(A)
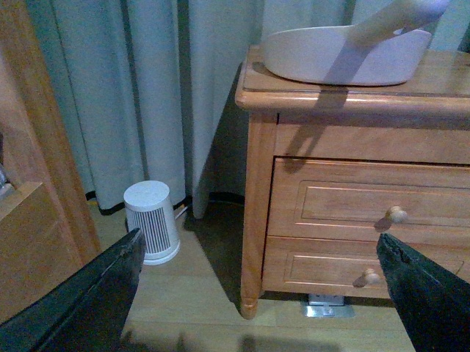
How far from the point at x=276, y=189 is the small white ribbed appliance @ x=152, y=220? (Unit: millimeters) roughly 386 mm
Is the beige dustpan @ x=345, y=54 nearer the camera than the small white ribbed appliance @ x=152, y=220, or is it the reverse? the beige dustpan
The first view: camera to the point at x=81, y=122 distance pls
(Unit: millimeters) roughly 749 mm
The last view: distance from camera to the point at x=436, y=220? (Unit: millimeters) roughly 448 mm
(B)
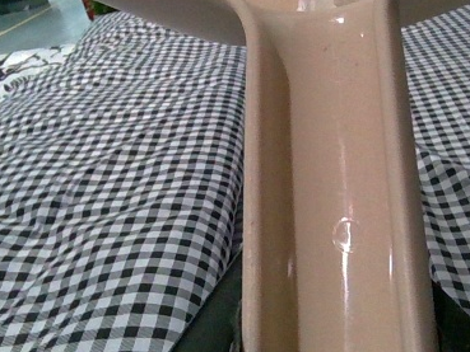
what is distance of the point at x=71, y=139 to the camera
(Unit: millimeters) roughly 749 mm
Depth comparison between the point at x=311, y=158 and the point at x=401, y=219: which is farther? the point at x=311, y=158
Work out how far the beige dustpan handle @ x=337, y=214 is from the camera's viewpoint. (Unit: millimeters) roughly 92 mm
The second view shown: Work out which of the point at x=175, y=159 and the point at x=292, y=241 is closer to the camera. the point at x=292, y=241
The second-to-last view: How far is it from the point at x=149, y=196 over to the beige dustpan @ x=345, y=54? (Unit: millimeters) roughly 539 mm
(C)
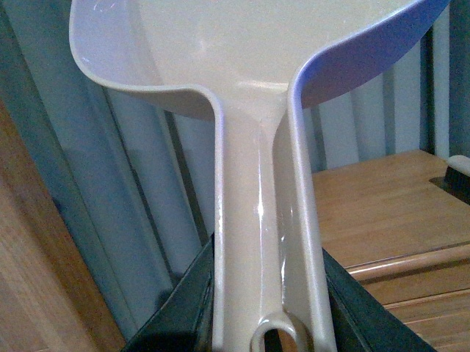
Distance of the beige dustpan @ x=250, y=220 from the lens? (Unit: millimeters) roughly 92 mm
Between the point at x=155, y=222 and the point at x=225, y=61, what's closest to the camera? the point at x=225, y=61
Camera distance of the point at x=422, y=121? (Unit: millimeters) roughly 768 mm
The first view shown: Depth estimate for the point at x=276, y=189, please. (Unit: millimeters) roughly 433 mm
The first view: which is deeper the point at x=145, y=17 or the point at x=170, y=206 the point at x=170, y=206
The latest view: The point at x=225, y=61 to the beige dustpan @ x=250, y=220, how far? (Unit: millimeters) roughly 132 mm
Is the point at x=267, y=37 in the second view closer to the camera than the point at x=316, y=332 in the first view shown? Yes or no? yes
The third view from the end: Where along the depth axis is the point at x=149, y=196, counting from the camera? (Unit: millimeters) roughly 719 mm
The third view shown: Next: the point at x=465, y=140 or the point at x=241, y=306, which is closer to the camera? the point at x=241, y=306
